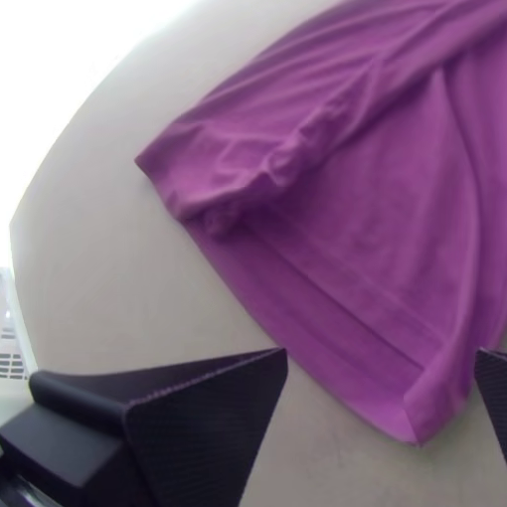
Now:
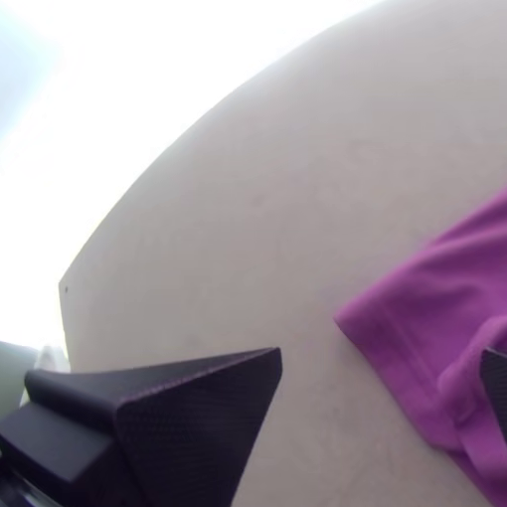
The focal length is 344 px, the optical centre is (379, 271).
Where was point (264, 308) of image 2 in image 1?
[113, 175]
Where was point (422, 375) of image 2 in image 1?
[175, 183]
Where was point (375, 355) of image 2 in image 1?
[155, 178]
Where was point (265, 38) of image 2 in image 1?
[143, 25]
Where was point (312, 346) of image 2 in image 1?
[131, 187]
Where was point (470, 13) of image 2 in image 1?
out of view
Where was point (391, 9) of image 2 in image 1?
out of view
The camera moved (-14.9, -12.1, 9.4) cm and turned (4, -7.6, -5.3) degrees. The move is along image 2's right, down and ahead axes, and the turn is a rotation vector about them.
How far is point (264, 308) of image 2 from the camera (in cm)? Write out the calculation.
In image 1: (113, 175)
Lens distortion: too large to triangulate
Depth ≈ 20.2 cm
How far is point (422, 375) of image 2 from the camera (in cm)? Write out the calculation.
In image 1: (175, 183)
Lens distortion: too large to triangulate
Depth ≈ 16.9 cm
